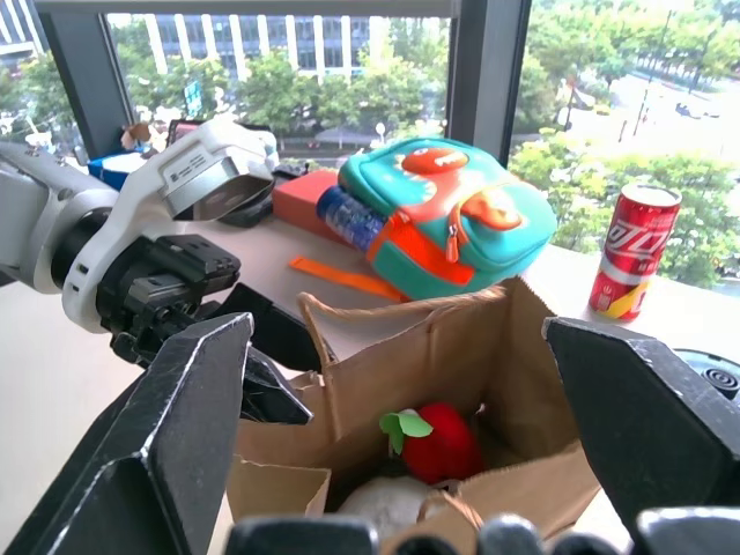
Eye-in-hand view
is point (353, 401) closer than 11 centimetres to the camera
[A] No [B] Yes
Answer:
[A]
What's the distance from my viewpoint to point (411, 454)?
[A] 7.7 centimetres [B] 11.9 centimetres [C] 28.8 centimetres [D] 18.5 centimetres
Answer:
[C]
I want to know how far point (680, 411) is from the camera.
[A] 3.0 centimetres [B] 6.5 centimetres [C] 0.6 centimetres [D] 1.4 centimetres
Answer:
[B]
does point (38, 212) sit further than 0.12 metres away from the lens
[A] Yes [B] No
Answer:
[A]
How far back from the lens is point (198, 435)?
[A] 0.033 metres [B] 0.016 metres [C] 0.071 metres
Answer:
[C]
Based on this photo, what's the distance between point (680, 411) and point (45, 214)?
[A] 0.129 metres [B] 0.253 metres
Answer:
[B]
